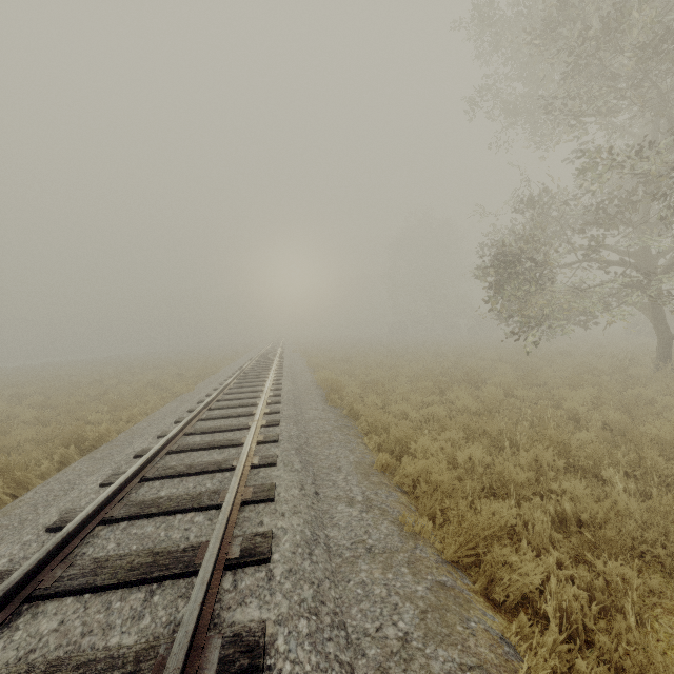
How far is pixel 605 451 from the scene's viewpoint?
5387 millimetres

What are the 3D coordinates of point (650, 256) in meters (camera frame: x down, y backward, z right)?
(-3.05, -12.77, 11.87)

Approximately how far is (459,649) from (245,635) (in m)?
1.48

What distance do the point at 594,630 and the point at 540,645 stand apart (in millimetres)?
501

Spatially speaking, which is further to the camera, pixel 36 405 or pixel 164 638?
pixel 36 405

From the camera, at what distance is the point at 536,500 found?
178 inches

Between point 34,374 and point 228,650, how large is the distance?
104ft

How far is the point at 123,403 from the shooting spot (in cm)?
1155

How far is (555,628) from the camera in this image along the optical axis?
8.91 feet

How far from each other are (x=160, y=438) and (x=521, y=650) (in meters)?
6.72

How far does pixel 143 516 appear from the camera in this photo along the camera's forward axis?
12.8ft

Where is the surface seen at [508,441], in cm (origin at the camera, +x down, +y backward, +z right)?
(196, -632, 321)

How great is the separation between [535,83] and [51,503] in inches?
864

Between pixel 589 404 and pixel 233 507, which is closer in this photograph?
pixel 233 507

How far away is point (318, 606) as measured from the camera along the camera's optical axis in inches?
103

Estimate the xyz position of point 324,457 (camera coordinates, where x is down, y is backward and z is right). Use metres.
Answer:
(2.08, -5.81, -0.21)

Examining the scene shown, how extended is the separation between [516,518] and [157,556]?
4.16 m

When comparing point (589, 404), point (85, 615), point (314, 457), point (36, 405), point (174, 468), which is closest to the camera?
point (85, 615)

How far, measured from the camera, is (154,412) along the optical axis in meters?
10.9

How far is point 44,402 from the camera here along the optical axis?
12.6 meters

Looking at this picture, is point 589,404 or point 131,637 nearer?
point 131,637

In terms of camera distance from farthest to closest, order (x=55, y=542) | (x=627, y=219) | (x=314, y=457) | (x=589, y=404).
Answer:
(x=627, y=219) > (x=589, y=404) > (x=314, y=457) > (x=55, y=542)

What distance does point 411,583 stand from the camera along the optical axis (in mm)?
2932
